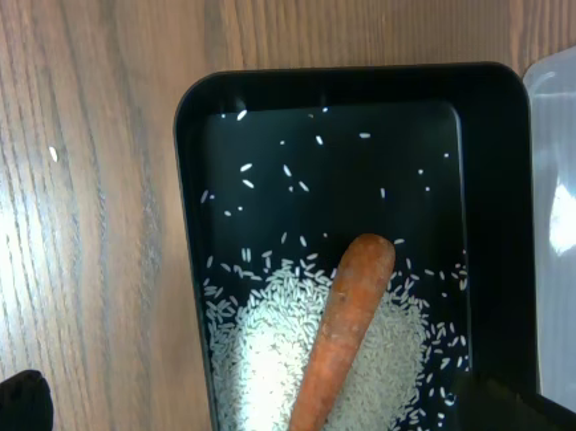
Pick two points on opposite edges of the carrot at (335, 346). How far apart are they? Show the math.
Physical size ≈ 2.1 cm
Edges: (316, 340), (355, 354)
Size in the image = √((355 − 316)² + (354 − 340)²) = 41 px
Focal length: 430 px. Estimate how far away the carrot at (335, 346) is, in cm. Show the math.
Depth = focal length × physical size ÷ size in the image = 430 × 2.1 ÷ 41 = 22.0 cm
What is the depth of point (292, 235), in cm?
23.8
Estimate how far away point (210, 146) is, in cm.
22.3
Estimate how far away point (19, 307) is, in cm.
21.0
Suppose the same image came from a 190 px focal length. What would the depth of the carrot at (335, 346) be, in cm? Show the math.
Depth = focal length × physical size ÷ size in the image = 190 × 2.1 ÷ 41 = 9.7 cm
